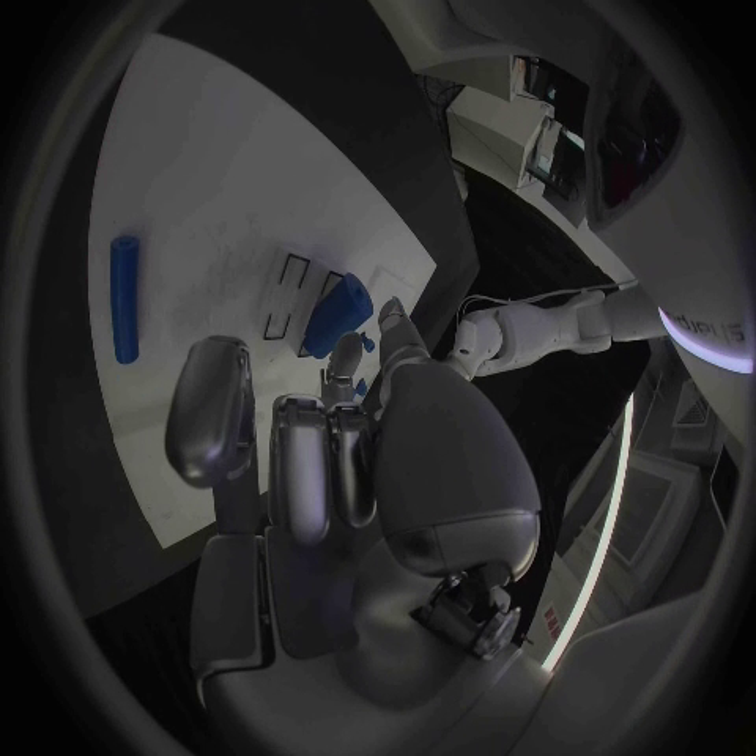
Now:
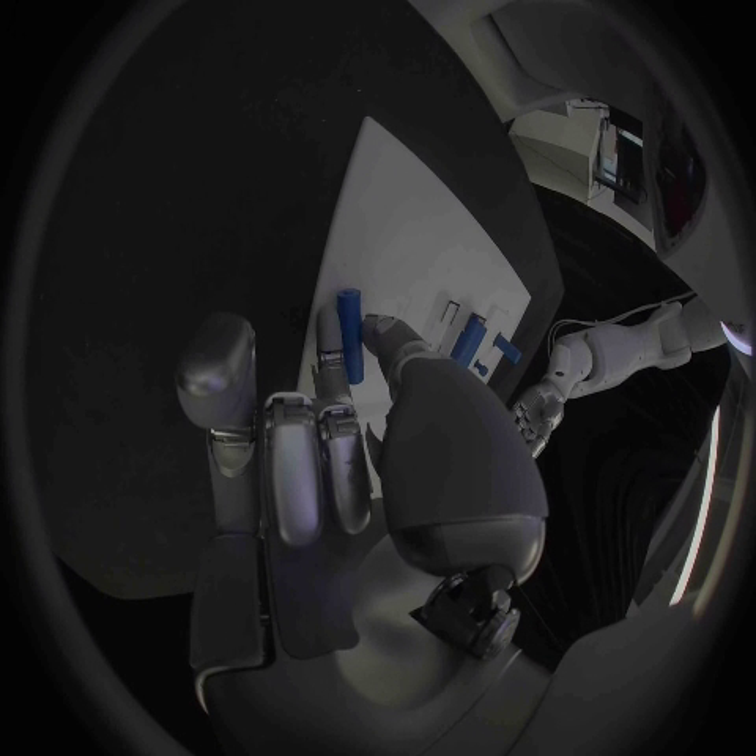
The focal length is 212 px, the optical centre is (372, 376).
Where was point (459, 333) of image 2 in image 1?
[318, 299]
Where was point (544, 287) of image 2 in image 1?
[455, 261]
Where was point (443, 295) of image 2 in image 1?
[291, 249]
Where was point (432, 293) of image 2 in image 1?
[271, 246]
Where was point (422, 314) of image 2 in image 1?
[259, 274]
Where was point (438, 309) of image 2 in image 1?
[285, 268]
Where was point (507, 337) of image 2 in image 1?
[406, 310]
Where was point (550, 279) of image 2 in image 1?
[463, 253]
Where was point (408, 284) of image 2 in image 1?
[227, 233]
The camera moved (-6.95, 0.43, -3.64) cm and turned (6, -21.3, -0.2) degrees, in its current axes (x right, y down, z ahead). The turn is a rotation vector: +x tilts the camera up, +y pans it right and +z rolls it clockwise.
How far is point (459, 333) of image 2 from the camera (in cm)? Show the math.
In image 1: (318, 299)
Lens distortion: too large to triangulate
Depth by eye ≈ 20.7 cm
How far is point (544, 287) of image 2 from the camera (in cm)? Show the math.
In image 1: (455, 261)
Lens distortion: too large to triangulate
Depth by eye ≈ 34.7 cm
